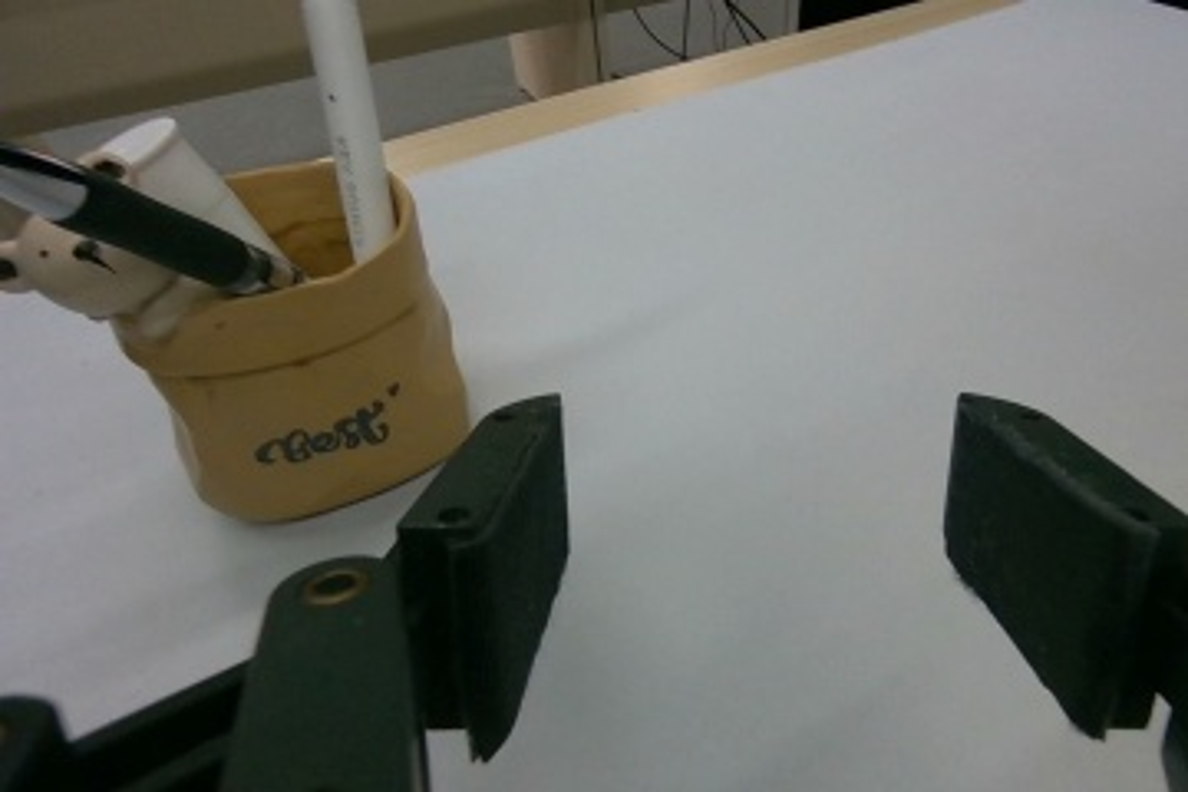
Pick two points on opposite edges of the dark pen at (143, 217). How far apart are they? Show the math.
Real size ≈ 1.0 cm
Opposite edges: (129, 249), (152, 198)
Size in the image = √((152 - 129)² + (249 - 198)²) = 56 px
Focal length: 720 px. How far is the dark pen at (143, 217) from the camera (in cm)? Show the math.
Depth = focal length · real size / size in the image = 720 · 1.0 / 56 = 12.9 cm
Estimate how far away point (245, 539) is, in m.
0.209
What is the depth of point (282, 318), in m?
0.166
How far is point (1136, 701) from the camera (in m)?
0.074
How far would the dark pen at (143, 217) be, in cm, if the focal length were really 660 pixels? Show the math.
Depth = focal length · real size / size in the image = 660 · 1.0 / 56 = 11.8 cm
